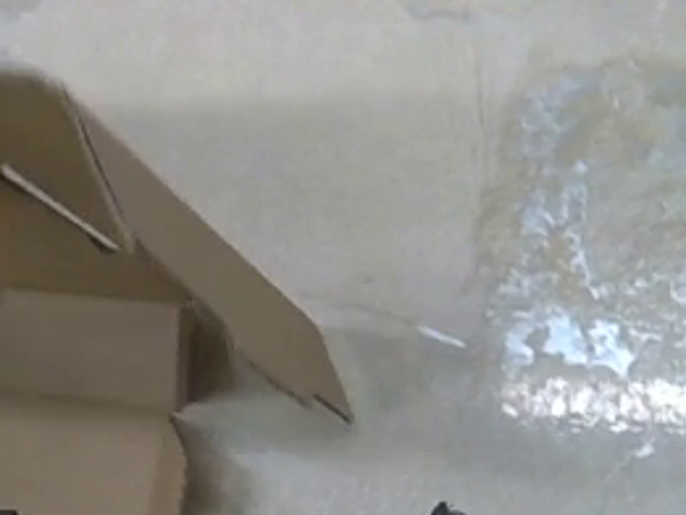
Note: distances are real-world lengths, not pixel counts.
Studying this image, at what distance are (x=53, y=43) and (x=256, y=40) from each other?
0.215ft

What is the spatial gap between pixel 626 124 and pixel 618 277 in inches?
1.46

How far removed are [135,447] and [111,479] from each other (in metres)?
0.011

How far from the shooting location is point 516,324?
255mm

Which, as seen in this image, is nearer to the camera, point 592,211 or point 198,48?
point 592,211

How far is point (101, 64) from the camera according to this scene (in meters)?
0.307

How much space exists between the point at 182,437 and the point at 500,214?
99 millimetres

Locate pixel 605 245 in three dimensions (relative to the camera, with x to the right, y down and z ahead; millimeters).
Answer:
(61, -2, 255)

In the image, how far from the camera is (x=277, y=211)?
280 millimetres

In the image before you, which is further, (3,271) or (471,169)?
(471,169)

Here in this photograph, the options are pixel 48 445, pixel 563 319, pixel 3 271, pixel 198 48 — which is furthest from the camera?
pixel 198 48

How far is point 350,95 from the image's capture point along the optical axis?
0.283 m

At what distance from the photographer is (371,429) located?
257 millimetres

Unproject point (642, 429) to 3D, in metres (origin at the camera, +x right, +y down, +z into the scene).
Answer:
(0.068, 0.040, 0.241)

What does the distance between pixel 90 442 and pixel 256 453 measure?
4.8 cm

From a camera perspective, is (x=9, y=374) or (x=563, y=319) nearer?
(x=563, y=319)

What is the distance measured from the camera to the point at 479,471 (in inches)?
9.75

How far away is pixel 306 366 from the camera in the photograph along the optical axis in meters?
0.232

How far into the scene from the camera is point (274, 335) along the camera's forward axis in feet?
0.707

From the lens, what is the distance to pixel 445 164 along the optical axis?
0.888ft

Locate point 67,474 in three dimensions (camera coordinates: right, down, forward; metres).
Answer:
(-0.076, 0.059, 0.275)

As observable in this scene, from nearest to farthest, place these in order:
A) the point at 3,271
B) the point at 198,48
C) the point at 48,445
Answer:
1. the point at 3,271
2. the point at 48,445
3. the point at 198,48

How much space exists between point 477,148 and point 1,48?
5.95 inches
